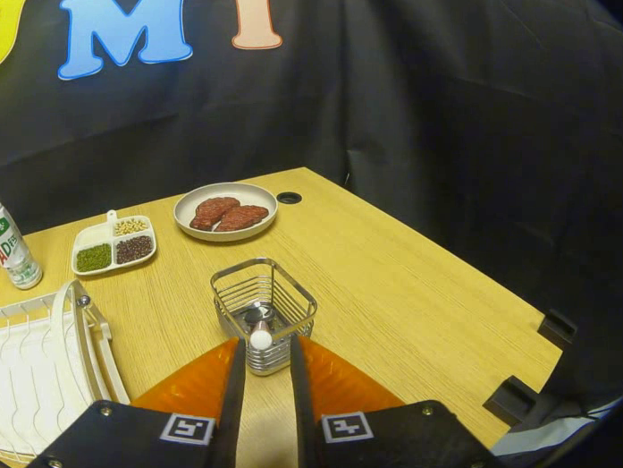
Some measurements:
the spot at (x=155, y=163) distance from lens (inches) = 26
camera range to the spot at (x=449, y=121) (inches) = 28
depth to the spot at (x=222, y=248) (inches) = 18
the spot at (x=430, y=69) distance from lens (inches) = 27
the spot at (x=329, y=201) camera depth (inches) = 24
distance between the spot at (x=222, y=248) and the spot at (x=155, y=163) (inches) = 16
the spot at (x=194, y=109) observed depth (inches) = 26
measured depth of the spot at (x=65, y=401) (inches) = 6
